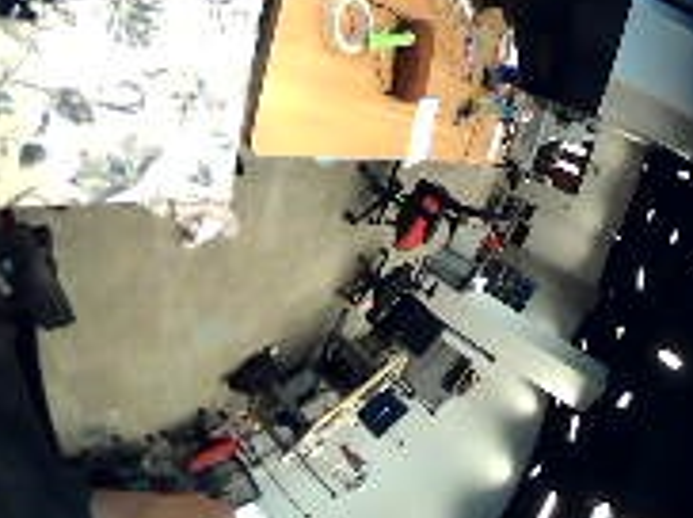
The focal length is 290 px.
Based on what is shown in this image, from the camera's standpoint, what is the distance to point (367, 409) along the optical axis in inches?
141.34

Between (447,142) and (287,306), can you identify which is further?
(287,306)

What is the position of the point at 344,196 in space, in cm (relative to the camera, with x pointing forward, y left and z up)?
(245.9, 0.6, 51.8)

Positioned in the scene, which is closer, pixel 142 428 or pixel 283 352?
pixel 142 428

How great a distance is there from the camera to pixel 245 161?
60.65 inches

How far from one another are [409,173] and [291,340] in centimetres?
201.0

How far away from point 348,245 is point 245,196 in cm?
140.3

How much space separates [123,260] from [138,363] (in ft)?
2.82

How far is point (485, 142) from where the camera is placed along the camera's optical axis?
161.5 cm

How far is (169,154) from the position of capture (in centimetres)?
31.8

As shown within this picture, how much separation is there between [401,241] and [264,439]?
2.90 metres

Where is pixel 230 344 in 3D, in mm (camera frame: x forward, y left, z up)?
(2281, 889, -730)

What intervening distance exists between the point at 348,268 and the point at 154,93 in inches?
114.25

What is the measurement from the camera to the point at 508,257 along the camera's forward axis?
5185 millimetres

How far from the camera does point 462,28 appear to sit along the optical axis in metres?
0.84

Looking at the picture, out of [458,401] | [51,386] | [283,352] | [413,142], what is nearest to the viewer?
[413,142]

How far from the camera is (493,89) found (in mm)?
1191

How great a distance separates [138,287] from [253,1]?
1.62 metres

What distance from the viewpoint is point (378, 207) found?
2.62 metres

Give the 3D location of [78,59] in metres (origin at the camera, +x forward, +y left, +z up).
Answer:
(0.171, 0.275, 0.198)

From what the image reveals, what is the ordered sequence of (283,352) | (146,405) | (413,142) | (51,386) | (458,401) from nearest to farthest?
(413,142), (51,386), (146,405), (283,352), (458,401)

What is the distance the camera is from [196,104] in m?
0.31

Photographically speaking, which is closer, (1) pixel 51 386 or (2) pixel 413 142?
(2) pixel 413 142
